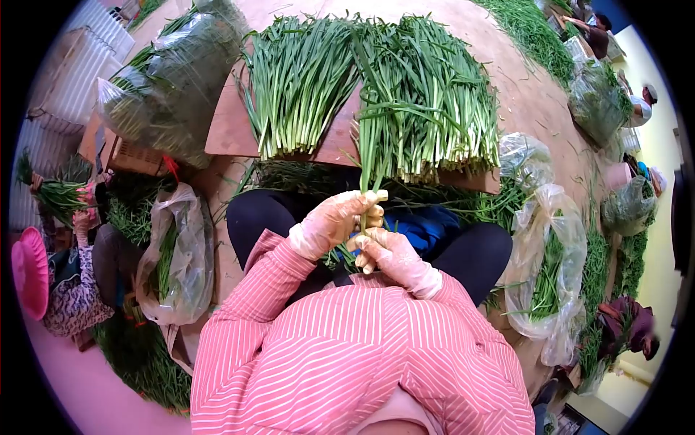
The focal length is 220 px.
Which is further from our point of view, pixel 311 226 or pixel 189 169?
pixel 189 169

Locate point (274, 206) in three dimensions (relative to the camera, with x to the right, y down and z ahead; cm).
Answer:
(-14.2, -2.7, 40.1)

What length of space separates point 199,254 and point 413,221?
30.63 inches

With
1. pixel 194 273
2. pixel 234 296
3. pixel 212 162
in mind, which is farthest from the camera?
pixel 212 162

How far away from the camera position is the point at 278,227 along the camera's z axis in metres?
0.391

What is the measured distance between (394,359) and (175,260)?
84.2cm

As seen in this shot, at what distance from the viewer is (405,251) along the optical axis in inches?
12.80

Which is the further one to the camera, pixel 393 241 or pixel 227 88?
pixel 227 88

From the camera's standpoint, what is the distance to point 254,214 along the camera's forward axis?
0.371 m

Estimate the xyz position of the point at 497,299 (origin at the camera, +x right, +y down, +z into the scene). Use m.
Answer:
(0.676, 0.360, 0.807)

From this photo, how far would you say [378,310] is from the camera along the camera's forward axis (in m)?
0.253

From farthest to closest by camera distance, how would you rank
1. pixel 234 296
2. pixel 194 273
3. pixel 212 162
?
pixel 212 162, pixel 194 273, pixel 234 296

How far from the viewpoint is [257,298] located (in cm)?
29.4

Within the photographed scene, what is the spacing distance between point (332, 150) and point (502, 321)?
1.104 m

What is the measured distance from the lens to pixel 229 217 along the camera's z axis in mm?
351

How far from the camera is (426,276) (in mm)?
319

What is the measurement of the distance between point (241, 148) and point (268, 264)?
0.316 metres

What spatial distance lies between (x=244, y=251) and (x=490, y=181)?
22.83 inches

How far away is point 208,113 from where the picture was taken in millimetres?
586

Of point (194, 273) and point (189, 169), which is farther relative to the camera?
point (189, 169)

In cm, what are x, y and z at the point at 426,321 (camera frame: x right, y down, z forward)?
(10.1, 13.3, 25.9)

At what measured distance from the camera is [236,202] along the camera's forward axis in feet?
1.181

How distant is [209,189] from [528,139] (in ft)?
4.288
